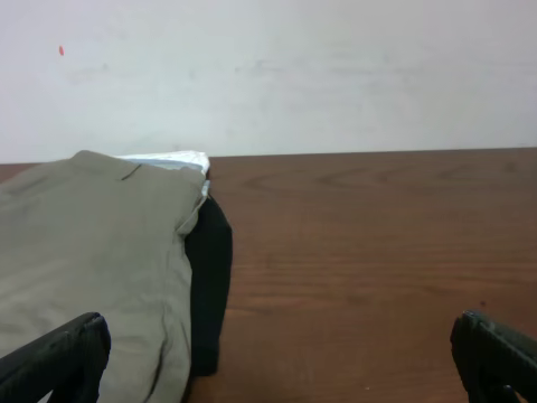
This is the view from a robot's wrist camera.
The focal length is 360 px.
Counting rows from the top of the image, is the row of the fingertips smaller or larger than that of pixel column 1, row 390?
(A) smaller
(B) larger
(A) smaller
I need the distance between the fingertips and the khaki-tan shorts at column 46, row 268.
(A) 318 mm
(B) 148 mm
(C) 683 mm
(A) 318 mm
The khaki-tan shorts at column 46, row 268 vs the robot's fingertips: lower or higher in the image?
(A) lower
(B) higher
(B) higher
